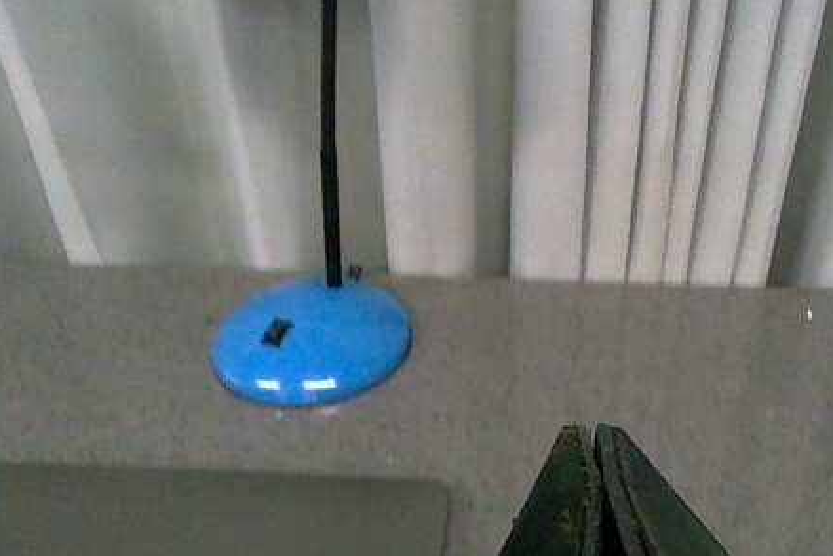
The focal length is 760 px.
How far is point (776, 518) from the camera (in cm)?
41.5
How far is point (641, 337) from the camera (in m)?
0.561
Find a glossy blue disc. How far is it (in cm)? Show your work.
Pixel: (307, 343)
Edge pixels: (214, 358), (409, 325)
Apparent size = √((409 - 214)² + (358 - 325)²) = 198 px
Actual size ≈ 13.5 cm
Depth = focal length · actual size / apparent size = 760 · 13.5 / 198 = 51.8 cm
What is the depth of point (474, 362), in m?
0.534
